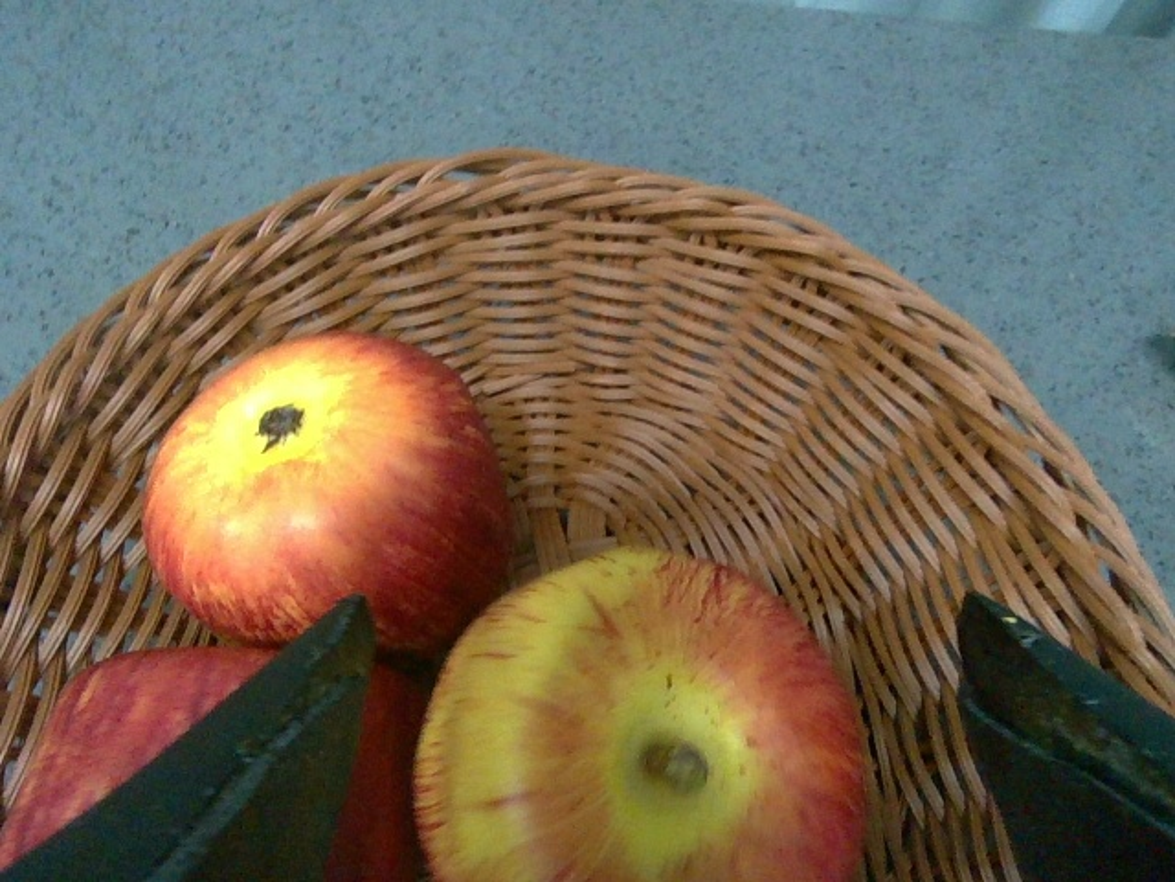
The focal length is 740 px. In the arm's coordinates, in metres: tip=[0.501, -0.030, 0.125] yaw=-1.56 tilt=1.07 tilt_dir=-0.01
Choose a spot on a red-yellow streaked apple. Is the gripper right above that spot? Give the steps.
Red-yellow streaked apple: pixel (643, 737)
Spot straight below the gripper: (632, 647)
Offset right in the image ≈ 0.002 m
Offset up in the image ≈ -0.014 m
Image right, in the arm's axes = (cos(yaw), sin(yaw)) = (cos(-1.56), sin(-1.56)) = (0.011, -1.000)
Image up, in the arm's axes = (-sin(yaw), cos(yaw)) = (1.000, 0.011)
Move = offset right × image right + offset up × image up = 0.002 × (0.011, -1.000) + (-0.014) × (1.000, 0.011) = (-0.014, -0.002) m
New position = tip + move = (0.501, -0.030) + (-0.014, -0.002) = (0.487, -0.032) m
Distance to move = √((-0.014)² + (-0.002)²) = 0.014 m
Lined up (within 0.02 m)? 0.014 < 0.02, so yes
